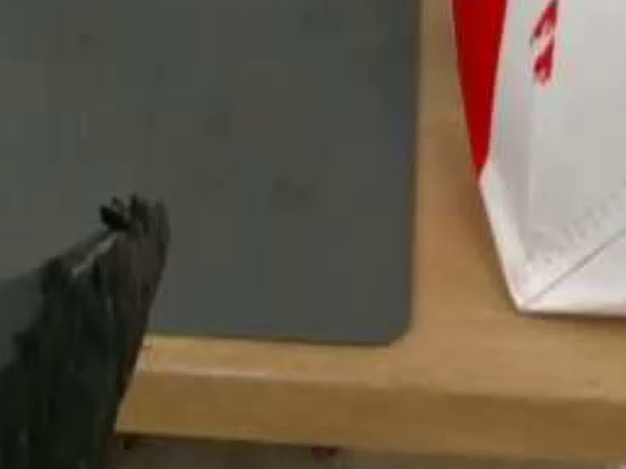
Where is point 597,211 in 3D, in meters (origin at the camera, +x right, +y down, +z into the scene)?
(0.102, -0.006, 0.272)

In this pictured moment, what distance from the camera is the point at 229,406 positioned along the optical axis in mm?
297

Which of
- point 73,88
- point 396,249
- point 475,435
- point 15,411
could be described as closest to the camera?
point 15,411

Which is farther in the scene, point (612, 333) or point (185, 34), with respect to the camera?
point (185, 34)

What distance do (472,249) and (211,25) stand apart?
23.6 centimetres

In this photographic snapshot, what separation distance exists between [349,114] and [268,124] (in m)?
0.04

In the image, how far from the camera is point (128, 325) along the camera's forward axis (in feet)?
0.40

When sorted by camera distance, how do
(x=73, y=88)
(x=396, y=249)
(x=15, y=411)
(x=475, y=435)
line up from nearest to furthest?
(x=15, y=411) < (x=475, y=435) < (x=396, y=249) < (x=73, y=88)

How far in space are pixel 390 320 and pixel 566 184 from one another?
7.9cm

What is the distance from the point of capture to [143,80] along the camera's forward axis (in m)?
0.45

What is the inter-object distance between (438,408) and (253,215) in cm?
11.6

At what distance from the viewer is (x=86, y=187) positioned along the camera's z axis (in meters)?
0.38

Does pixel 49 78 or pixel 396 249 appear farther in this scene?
pixel 49 78

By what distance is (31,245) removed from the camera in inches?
13.71

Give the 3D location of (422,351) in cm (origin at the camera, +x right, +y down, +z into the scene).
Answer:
(4.2, 3.3, 29.4)

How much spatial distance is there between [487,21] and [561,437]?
0.12 m

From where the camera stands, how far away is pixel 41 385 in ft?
0.32

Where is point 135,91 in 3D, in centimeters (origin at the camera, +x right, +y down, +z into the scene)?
(-9.2, -5.7, 44.1)

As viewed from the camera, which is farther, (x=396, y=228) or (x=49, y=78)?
(x=49, y=78)

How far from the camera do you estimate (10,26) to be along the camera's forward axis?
0.50 metres

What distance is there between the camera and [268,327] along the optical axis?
0.31 metres

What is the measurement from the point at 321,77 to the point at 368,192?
0.335 feet

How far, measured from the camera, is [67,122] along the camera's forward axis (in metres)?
0.42
